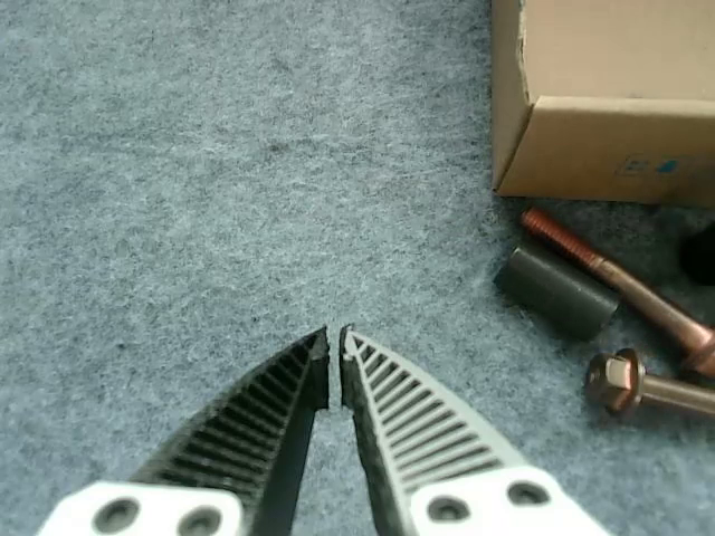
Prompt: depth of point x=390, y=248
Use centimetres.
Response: 17.6

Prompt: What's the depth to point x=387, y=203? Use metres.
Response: 0.182

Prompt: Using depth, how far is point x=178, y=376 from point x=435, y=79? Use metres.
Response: 0.145

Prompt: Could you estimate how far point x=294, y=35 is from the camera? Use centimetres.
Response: 21.0

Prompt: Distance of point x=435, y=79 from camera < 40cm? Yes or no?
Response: Yes.

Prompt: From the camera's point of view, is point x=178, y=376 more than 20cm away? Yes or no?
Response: No.

